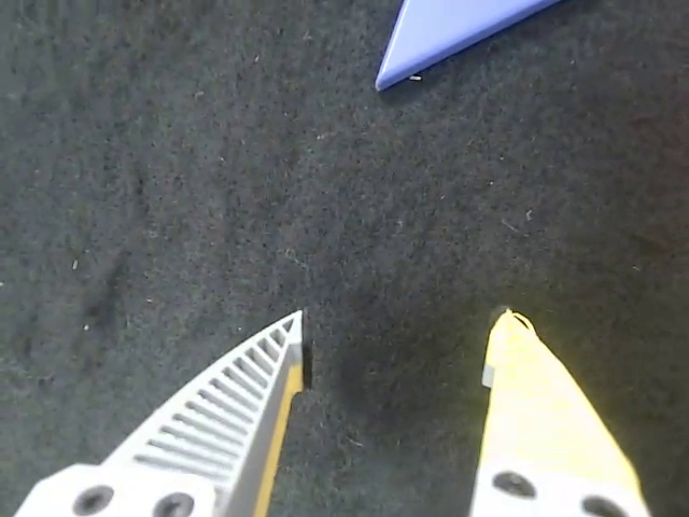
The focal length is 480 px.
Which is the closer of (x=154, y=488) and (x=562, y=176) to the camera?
(x=154, y=488)

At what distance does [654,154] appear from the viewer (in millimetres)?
136

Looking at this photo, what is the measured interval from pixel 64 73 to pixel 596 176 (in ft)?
0.542

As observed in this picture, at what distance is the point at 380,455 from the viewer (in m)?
0.141

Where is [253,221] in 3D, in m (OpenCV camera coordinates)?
(-0.027, -0.011, 0.147)

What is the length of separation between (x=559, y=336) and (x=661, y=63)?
3.24 inches

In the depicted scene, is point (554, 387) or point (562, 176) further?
point (562, 176)

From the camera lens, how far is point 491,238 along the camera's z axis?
0.459 ft

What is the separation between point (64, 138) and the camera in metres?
0.154

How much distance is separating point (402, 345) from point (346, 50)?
0.089 m

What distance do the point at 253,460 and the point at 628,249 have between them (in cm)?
11.4

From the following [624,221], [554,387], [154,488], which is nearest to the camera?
[154,488]

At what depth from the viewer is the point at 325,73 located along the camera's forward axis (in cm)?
14.7

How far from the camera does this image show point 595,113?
0.454 feet

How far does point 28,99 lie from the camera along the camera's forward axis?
0.156m

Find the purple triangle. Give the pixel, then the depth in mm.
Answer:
(452, 27), 137 mm

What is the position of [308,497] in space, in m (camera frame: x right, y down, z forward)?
(-0.010, 0.069, 0.142)

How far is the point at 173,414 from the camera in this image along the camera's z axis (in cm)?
9.3
